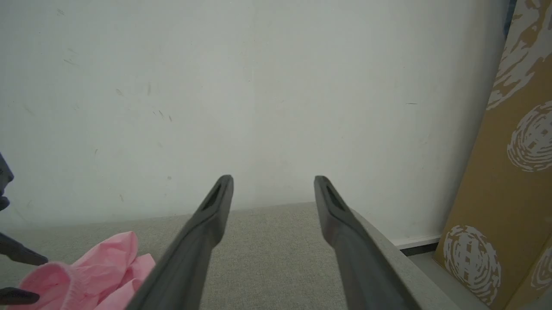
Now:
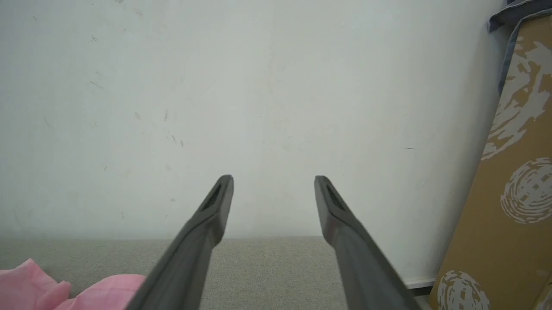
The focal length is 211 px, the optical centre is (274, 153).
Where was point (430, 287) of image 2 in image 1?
[436, 244]
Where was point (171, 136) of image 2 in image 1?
[158, 111]
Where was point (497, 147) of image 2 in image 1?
[504, 94]
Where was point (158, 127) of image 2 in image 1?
[143, 103]
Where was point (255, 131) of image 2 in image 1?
[245, 99]
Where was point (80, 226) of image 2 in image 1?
[81, 212]
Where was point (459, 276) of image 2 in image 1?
[464, 230]
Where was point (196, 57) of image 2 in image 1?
[172, 20]
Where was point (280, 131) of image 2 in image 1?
[273, 96]
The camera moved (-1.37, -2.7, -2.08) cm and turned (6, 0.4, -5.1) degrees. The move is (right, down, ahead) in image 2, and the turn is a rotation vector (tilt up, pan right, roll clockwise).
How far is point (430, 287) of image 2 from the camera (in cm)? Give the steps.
In image 1: (436, 244)
Lens distortion: too large to triangulate
Estimated depth ≈ 77.4 cm
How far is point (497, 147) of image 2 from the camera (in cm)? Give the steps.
In image 1: (504, 94)
Lens distortion: too large to triangulate
Estimated depth ≈ 53.5 cm
